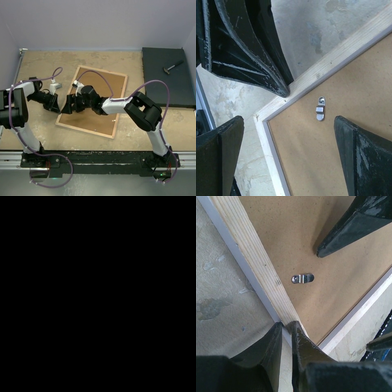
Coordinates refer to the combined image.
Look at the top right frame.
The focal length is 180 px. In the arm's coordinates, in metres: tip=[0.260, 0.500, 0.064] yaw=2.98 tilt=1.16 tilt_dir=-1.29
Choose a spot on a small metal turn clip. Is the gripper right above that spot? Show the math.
Small metal turn clip: pixel (320, 109)
Where the gripper would land: (315, 118)
Error right in the image: about 0.009 m
Error up in the image: about 0.009 m
Image right, in the arm's axes = (cos(yaw), sin(yaw)) = (cos(2.98), sin(2.98)) = (-0.987, 0.161)
Image up, in the arm's axes = (-sin(yaw), cos(yaw)) = (-0.161, -0.987)
Move = error right * image right + error up * image up = 0.009 * (-0.987, 0.161) + 0.009 * (-0.161, -0.987) = (-0.010, -0.007) m
Goal = tip + move = (0.260, 0.500) + (-0.010, -0.007) = (0.250, 0.493) m
Length of the move = sqrt((-0.010)^2 + (-0.007)^2) = 0.012 m
Lined up (within 0.02 m)? 0.012 < 0.02, so yes
